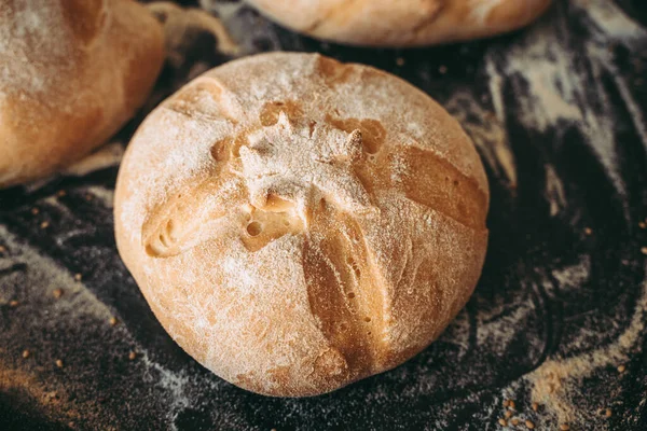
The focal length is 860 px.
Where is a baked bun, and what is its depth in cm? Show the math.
Pixel: (302, 221)
Endpoints: (118, 205), (486, 237)
Size in the image = √((486 - 118)² + (237 - 205)²) = 369 px
Actual size ≈ 14.5 cm
Distance from the camera = focal length · actual size / size in the image = 860 · 14.5 / 369 = 33.8 cm
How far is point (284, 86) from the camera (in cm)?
35.8
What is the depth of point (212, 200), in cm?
33.1
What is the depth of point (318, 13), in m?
0.424
